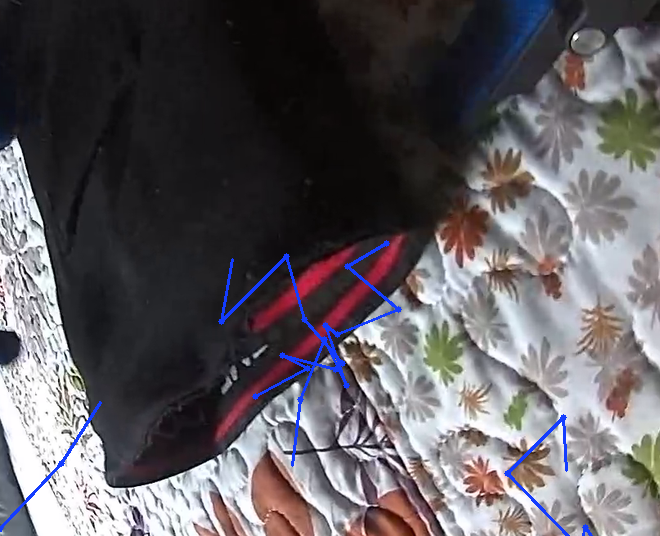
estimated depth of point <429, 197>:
11.3cm
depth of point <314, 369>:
15.3cm
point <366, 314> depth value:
13.2cm
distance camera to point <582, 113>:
8.6cm
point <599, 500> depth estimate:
9.1cm
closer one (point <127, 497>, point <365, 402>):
point <365, 402>
